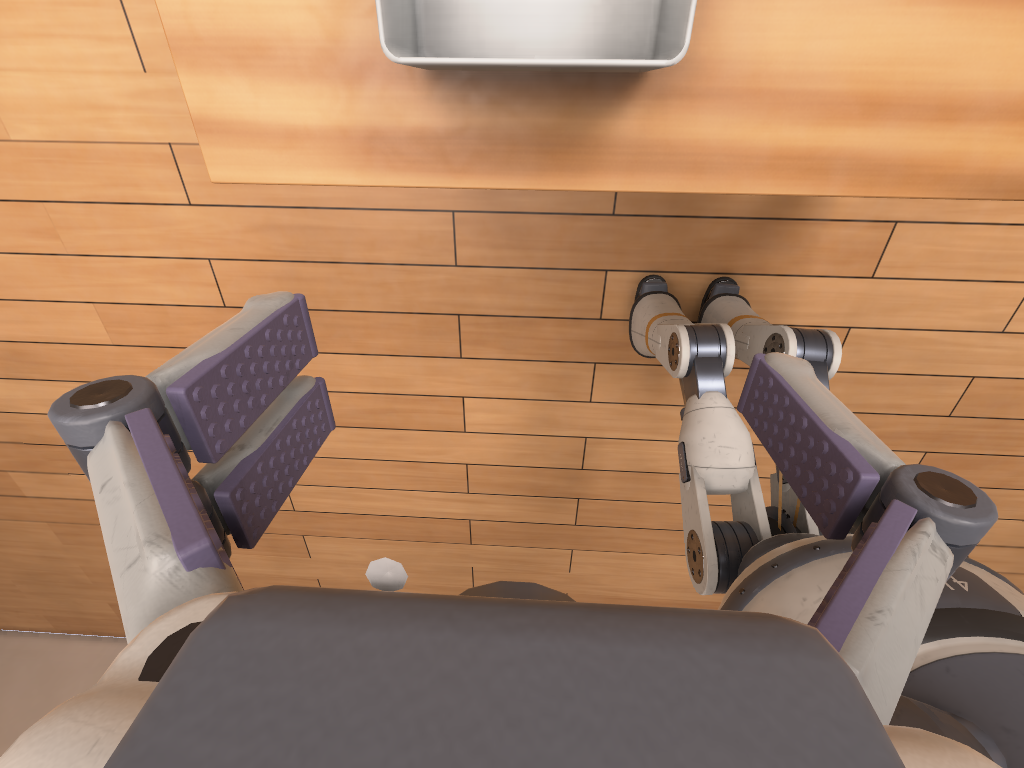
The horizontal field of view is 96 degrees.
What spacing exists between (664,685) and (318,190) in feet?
4.038

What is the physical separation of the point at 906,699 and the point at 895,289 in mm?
1116

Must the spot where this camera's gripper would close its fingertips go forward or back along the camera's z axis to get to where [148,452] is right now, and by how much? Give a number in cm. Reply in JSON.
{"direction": "back", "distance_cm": 6.4}

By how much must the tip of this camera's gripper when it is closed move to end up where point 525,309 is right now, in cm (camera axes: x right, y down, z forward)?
(3.0, -18.9, 106.3)

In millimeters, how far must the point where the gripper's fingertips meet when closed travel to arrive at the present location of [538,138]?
264

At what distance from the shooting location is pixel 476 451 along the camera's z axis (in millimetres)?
1459

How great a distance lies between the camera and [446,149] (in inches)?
13.35

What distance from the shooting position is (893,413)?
130.1 cm

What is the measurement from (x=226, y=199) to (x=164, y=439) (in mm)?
1271

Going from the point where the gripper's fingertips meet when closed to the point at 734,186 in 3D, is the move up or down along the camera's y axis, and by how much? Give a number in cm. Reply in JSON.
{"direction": "up", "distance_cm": 14.2}

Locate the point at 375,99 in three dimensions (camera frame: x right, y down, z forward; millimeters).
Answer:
(-96, -200, 325)

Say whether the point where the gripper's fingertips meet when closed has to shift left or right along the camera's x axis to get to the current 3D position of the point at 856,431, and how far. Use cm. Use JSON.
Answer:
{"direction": "right", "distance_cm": 6.5}

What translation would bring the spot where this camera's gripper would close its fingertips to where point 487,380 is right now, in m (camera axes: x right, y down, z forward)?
(-0.075, -0.007, 1.184)

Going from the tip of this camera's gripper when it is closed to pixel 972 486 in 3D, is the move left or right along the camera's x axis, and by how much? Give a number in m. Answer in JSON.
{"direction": "right", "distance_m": 0.076}

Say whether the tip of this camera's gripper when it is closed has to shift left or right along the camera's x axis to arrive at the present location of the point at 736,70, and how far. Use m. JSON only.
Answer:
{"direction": "right", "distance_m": 0.143}

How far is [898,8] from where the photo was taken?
284mm

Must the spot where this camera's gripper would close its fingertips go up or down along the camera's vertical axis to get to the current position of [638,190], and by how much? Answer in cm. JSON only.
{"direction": "up", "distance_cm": 14.2}

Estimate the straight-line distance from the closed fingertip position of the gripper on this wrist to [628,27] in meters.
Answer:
0.283

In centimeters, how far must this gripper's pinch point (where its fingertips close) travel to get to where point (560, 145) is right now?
26.4

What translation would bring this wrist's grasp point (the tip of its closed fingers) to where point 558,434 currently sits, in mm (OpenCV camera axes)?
(136, 157, 1273)
